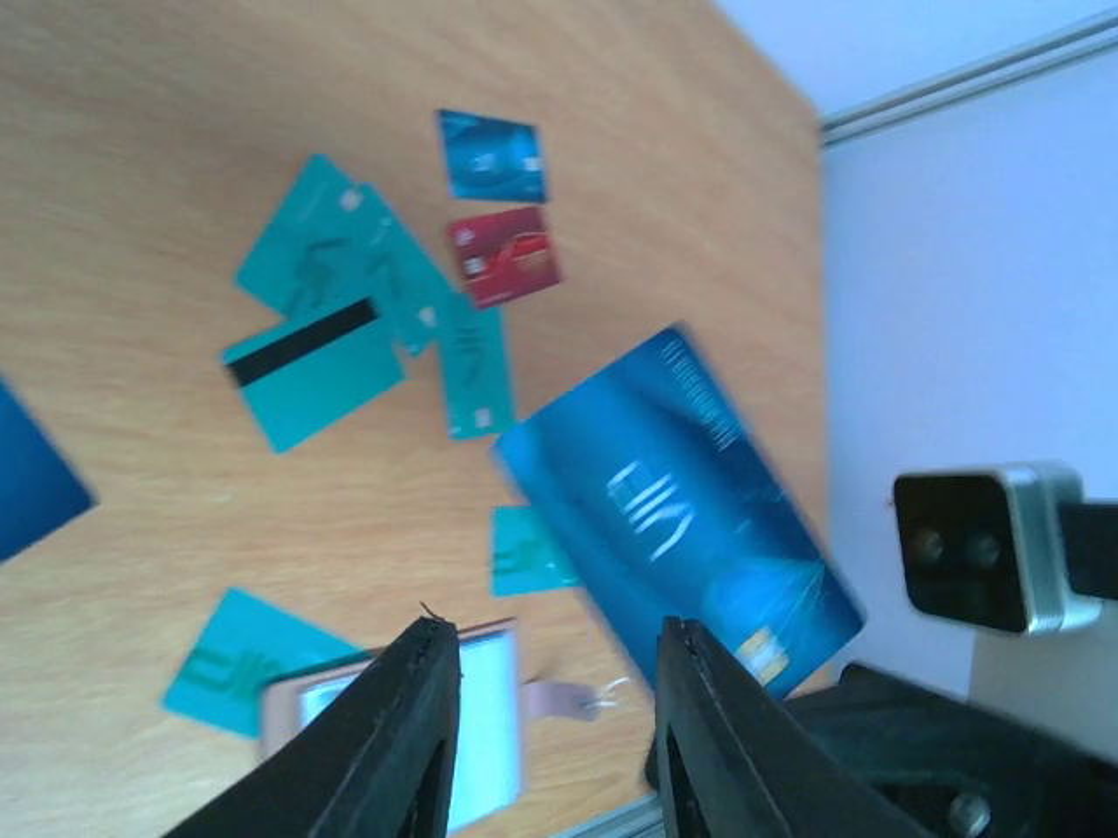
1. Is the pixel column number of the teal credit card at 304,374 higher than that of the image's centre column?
no
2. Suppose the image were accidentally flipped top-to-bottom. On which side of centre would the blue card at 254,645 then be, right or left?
left
